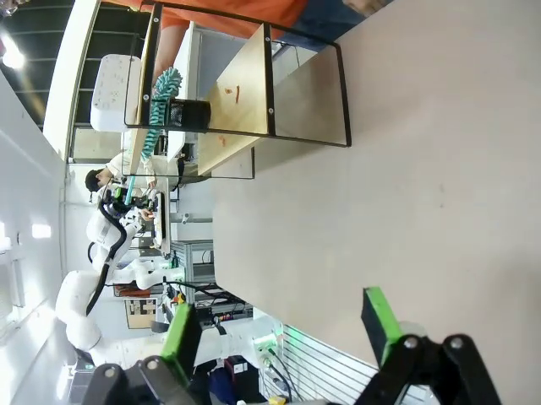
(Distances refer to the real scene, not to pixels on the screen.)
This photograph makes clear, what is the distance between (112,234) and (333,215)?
828 mm

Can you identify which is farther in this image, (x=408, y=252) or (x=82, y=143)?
(x=82, y=143)

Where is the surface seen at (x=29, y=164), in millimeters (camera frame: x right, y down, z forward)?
(-3077, -566, 2973)

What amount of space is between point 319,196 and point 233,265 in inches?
20.67

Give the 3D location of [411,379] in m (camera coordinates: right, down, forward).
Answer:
(0.047, 0.057, 0.083)

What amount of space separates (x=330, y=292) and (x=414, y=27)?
0.484 meters

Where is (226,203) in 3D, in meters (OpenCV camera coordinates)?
(-0.157, -0.017, 1.063)

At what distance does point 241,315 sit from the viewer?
255.0cm

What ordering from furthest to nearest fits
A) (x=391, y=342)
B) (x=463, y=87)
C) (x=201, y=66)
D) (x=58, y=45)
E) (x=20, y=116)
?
(x=58, y=45) > (x=20, y=116) > (x=201, y=66) > (x=463, y=87) > (x=391, y=342)

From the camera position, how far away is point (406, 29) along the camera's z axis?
14.70 inches

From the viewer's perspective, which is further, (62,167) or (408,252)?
(62,167)

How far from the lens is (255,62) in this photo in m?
0.456

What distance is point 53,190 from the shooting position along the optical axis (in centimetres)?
419.1

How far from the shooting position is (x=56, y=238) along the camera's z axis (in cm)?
433.9

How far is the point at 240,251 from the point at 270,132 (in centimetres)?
58.3

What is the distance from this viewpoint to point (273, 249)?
759 millimetres

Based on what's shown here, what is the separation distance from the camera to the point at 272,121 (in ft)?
1.429

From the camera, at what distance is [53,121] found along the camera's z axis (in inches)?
175.04

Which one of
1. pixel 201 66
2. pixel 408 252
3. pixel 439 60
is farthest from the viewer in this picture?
pixel 201 66

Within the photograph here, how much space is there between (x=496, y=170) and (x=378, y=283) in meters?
0.254

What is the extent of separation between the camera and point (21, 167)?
2.735 metres

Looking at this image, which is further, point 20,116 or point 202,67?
point 20,116

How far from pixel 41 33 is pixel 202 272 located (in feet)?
19.291
